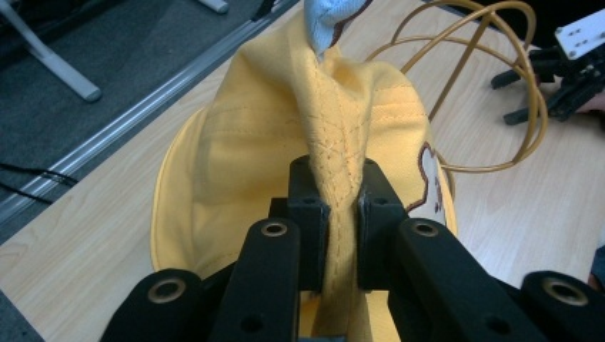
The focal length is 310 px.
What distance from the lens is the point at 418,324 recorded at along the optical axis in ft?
0.214

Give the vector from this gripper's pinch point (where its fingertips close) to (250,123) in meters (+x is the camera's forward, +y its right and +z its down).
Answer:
(0.049, -0.037, -0.033)

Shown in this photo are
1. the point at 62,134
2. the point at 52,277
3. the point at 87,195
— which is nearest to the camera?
the point at 52,277

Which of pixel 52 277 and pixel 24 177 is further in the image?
pixel 24 177

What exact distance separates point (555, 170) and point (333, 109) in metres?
0.501

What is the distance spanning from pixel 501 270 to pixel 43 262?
55.5 centimetres

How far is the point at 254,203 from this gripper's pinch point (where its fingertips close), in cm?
6.0

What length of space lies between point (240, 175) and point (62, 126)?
142.7cm

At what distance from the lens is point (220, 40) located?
148.1 centimetres

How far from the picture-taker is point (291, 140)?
15.1cm

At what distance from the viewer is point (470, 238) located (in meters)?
0.393

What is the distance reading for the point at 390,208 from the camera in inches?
3.19

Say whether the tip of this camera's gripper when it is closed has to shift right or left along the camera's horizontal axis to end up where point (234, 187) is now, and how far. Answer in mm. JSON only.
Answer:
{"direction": "left", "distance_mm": 45}

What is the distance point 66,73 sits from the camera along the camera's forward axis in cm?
131.6

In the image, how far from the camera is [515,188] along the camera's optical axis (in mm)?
428

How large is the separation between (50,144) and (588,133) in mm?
1583

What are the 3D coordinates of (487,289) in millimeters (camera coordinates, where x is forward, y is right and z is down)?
(55, 33, 21)

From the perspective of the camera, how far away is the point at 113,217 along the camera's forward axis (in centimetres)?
40.0

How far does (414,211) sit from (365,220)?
0.063 m

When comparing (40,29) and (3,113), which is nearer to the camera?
(3,113)

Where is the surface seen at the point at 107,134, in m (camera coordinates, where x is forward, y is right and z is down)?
(1.211, -0.767, -0.145)

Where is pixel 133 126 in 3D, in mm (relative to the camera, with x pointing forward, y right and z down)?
(1231, -676, -181)

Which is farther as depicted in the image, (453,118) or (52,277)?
(453,118)

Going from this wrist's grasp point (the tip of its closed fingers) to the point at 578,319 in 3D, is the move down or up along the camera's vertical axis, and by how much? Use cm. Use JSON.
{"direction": "down", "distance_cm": 1.7}

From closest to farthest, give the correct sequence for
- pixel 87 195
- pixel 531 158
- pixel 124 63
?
pixel 87 195 < pixel 531 158 < pixel 124 63

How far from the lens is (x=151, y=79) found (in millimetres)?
1355

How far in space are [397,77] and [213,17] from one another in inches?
65.37
